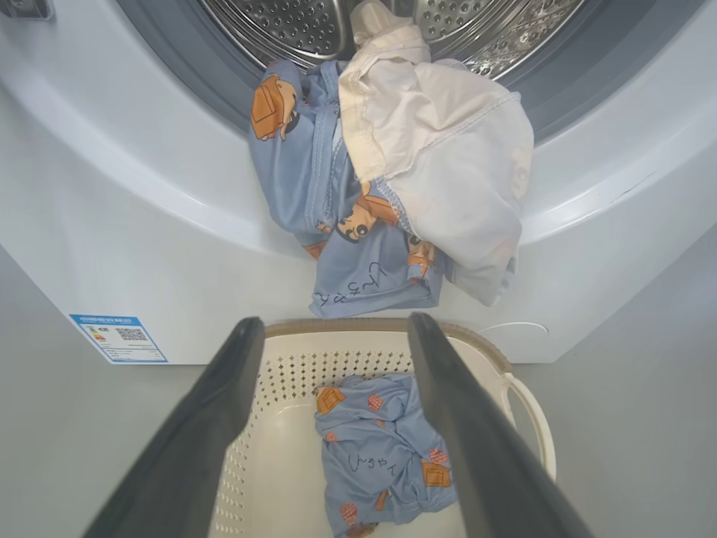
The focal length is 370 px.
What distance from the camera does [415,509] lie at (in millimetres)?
379

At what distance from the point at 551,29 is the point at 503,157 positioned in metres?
0.12

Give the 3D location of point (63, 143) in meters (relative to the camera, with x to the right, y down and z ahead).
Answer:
(-0.192, -0.082, 0.223)

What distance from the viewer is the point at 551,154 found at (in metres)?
0.25

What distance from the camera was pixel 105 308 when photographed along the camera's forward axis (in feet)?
1.24

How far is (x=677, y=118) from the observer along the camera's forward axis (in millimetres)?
225

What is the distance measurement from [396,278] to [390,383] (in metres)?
0.21

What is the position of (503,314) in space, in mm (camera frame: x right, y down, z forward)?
(143, 46, 372)

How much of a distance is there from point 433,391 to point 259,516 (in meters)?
0.39

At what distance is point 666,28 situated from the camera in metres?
0.20

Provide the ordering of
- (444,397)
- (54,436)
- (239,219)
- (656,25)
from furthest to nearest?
(54,436), (239,219), (656,25), (444,397)

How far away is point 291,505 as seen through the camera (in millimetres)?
384

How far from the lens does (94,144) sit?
22.5 centimetres

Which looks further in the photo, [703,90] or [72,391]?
[72,391]

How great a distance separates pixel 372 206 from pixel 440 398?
0.16m

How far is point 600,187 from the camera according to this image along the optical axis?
0.872ft

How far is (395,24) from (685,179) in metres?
0.24

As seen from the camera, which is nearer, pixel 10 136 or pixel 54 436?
pixel 10 136

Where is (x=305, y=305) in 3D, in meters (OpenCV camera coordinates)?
(-0.054, 0.037, 0.363)

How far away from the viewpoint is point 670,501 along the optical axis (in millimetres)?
435

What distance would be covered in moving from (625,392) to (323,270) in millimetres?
496

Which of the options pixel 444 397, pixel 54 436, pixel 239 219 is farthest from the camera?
pixel 54 436
